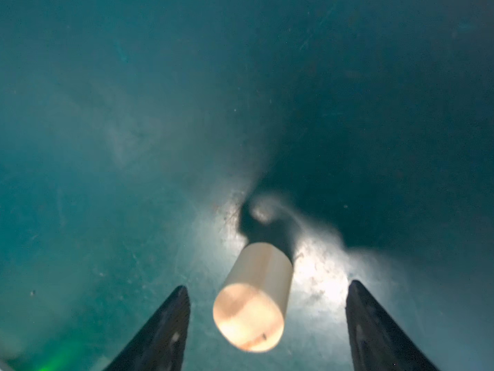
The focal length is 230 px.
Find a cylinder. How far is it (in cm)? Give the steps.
Pixel: (255, 296)
Edge pixels: (220, 291), (287, 302)
Size in pixels = √((287 - 220)² + (302 - 291)²) = 68 px
Actual size ≈ 2.7 cm
Depth = focal length · actual size / size in pixels = 230 · 2.7 / 68 = 9.1 cm
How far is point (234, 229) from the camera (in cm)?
12.0
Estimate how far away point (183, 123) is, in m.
0.12
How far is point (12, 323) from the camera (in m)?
0.19
